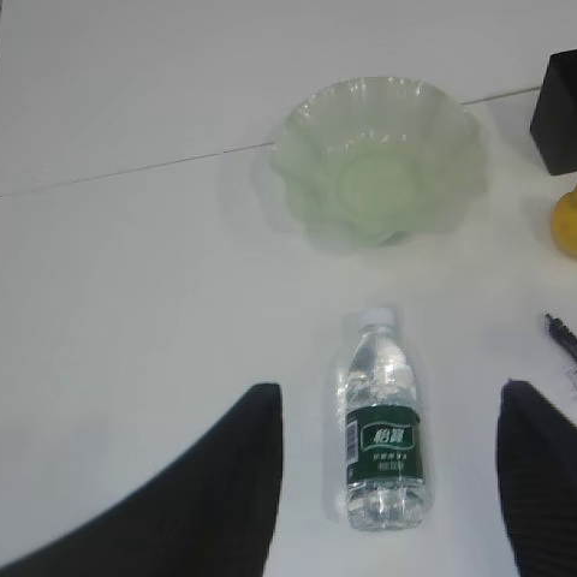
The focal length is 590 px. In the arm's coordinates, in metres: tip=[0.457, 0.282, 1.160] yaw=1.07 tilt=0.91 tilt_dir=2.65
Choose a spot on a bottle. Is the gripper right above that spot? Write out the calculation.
Bottle: pixel (384, 465)
Spot straight below the gripper: (383, 574)
Gap right in the image ≈ -0.001 m
Gap up in the image ≈ 0.068 m
Image right, in the arm's axes = (cos(yaw), sin(yaw)) = (cos(1.07), sin(1.07)) = (0.480, 0.877)
Image up, in the arm's axes = (-sin(yaw), cos(yaw)) = (-0.877, 0.480)
Move = gap right * image right + gap up * image up = -0.001 * (0.480, 0.877) + 0.068 * (-0.877, 0.480) = (-0.060, 0.032) m
New position = tip + move = (0.457, 0.282) + (-0.060, 0.032) = (0.397, 0.314) m
Length of the move = sqrt((-0.060)^2 + 0.032^2) = 0.068 m
Lined up (within 0.02 m)? 0.068 >= 0.02, so no
